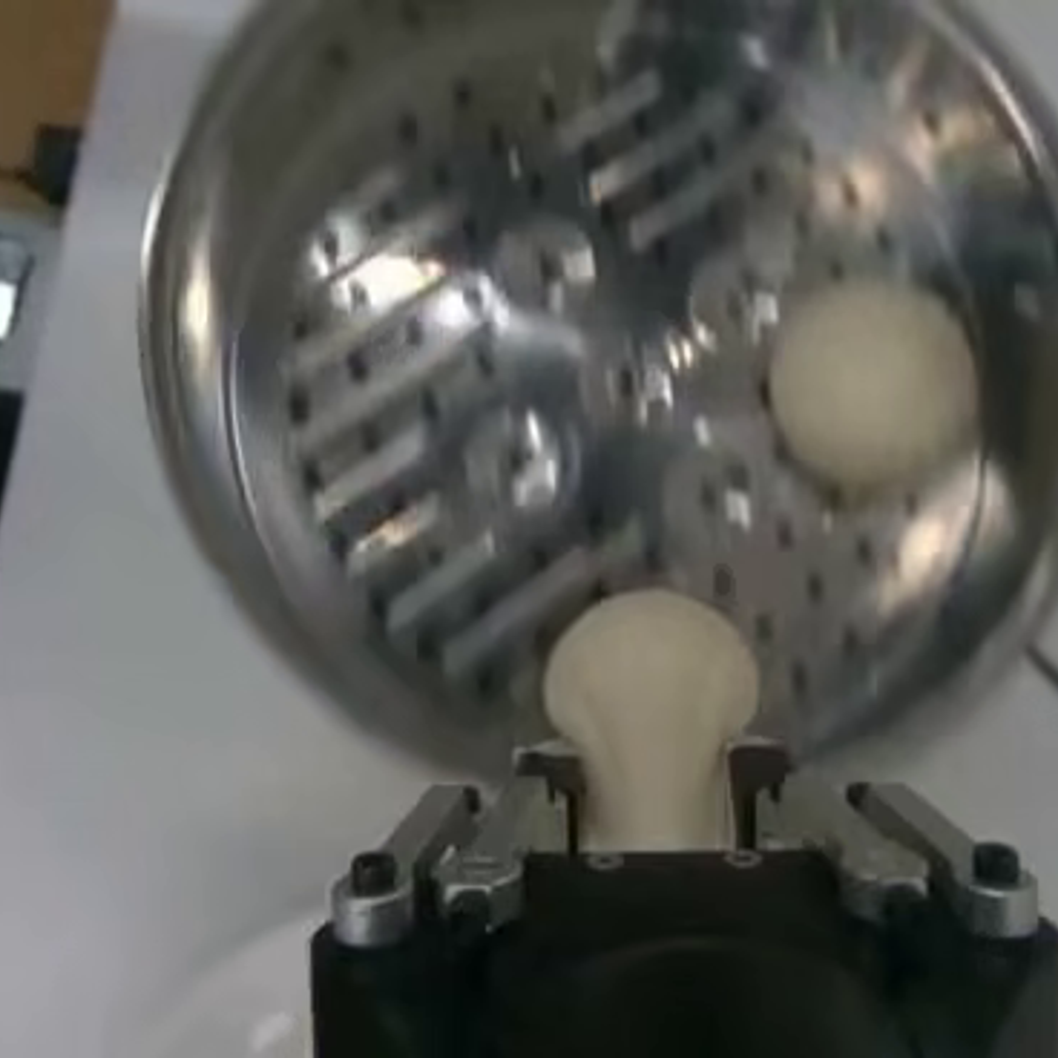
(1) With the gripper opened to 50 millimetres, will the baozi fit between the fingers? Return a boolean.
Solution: false
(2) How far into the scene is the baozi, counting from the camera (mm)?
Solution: 331 millimetres
